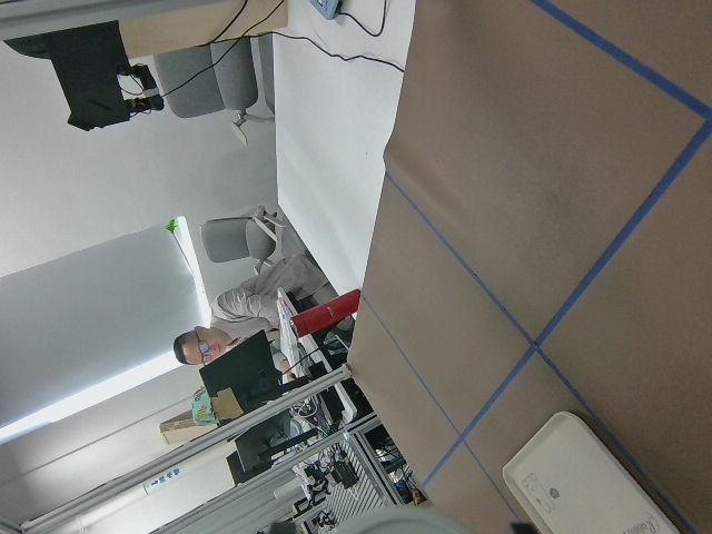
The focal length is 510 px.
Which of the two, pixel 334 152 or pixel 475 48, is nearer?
pixel 475 48

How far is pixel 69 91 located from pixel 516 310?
106.0 centimetres

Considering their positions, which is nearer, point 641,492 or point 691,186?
point 691,186

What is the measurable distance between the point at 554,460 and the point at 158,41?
1.163m

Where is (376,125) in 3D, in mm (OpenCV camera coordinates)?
(41, -299, 1098)

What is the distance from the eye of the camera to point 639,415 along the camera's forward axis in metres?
0.618

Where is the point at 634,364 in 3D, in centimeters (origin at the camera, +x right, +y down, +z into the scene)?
(32.1, 11.5, 59.4)

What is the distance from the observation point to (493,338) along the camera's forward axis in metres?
0.828

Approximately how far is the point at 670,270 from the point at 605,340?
0.140 m

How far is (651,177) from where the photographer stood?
493 mm

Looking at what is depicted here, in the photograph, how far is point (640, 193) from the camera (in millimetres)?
509

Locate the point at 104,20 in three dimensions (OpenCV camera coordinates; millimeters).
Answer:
(-236, -228, 477)

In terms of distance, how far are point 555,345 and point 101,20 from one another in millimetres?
650

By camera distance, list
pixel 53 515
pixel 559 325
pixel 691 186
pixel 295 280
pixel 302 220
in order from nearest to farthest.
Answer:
pixel 691 186 < pixel 559 325 < pixel 53 515 < pixel 302 220 < pixel 295 280

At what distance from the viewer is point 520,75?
58.4 centimetres

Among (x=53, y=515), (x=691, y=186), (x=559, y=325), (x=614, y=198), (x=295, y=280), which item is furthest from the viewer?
(x=295, y=280)

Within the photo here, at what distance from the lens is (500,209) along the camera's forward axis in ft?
2.293

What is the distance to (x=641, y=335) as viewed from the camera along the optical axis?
571mm

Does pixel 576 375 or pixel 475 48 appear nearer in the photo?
pixel 475 48

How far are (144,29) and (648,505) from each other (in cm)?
126.7

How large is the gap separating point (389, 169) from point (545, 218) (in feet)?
1.142

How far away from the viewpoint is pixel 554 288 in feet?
2.177

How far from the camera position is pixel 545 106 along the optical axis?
0.569 m
